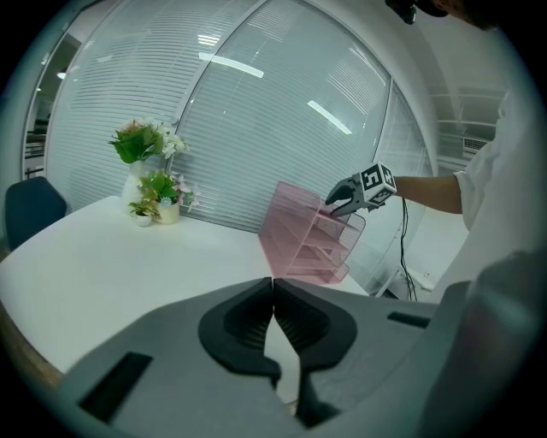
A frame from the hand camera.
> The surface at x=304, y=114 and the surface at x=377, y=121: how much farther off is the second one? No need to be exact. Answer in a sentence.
My estimate is 13 centimeters.
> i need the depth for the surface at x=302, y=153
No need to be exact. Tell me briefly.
Roughly 58 centimeters.
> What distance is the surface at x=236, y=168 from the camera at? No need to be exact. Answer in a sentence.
The camera is 52 centimeters from the surface at x=236, y=168.
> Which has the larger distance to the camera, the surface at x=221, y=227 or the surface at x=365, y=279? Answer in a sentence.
The surface at x=365, y=279 is farther.
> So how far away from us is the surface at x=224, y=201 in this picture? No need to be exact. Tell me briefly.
Somewhere near 55 centimeters.
